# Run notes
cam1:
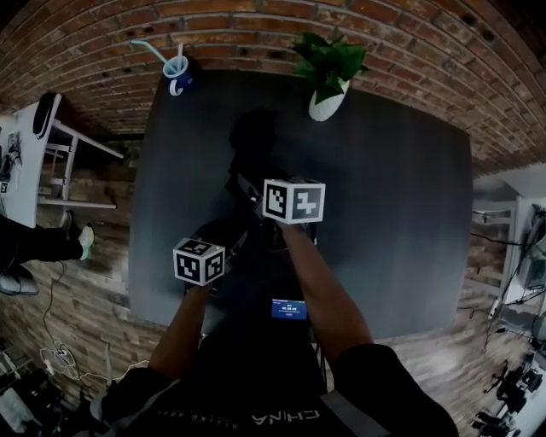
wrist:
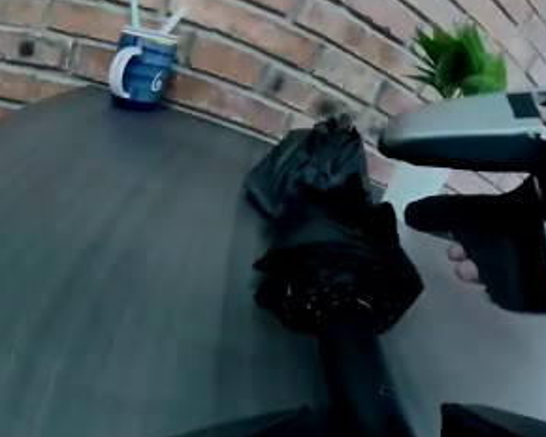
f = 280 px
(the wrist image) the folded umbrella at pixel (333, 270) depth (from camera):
14.0 cm.
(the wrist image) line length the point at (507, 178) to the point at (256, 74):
58.3 cm.
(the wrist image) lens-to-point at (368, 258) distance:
13.6 cm.
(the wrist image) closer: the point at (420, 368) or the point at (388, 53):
The point at (420, 368).
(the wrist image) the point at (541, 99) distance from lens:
8.6 cm.
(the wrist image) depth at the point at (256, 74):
44.8 cm.
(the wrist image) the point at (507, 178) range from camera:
52.4 cm.
